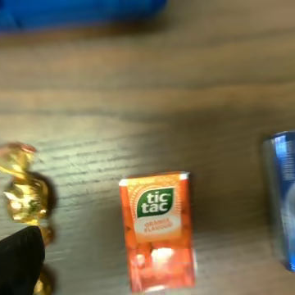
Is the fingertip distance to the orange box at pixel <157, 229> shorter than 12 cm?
yes
